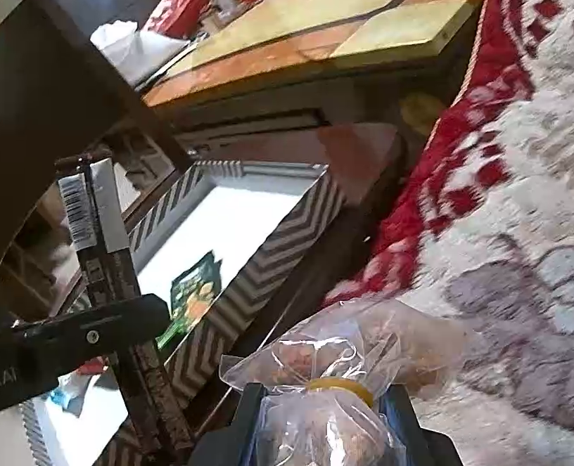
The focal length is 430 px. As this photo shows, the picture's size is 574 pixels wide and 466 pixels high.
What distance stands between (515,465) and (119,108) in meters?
0.610

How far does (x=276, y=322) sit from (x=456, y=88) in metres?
0.440

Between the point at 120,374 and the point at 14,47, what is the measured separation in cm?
54.2

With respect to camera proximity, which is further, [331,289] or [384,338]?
[331,289]

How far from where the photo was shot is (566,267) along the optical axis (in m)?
0.213

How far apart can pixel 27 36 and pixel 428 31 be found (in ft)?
1.770

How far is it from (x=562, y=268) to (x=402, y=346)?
15.9 centimetres

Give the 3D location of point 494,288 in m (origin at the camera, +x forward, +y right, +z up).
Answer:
(0.230, 0.120, -0.030)

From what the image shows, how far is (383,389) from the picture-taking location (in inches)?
4.30

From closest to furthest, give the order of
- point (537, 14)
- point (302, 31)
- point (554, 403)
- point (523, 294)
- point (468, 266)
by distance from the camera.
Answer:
1. point (554, 403)
2. point (523, 294)
3. point (468, 266)
4. point (537, 14)
5. point (302, 31)

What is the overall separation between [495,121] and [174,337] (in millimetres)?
325

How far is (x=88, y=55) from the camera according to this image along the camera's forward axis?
0.532 m

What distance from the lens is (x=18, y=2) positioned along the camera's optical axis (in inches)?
18.70

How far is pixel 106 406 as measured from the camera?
1.081 ft

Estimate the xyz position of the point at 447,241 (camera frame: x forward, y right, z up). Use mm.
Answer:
(278, 107, -4)

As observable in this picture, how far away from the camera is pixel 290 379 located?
122 mm

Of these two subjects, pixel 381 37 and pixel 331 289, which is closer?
pixel 331 289

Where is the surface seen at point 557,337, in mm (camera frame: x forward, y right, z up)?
(183, 136, -49)

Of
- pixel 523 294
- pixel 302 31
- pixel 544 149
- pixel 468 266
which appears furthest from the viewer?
pixel 302 31

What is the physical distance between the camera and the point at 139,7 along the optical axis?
101.17 inches

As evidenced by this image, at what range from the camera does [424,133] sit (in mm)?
623

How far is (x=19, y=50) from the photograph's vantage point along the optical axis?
0.482m

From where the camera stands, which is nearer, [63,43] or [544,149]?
[544,149]
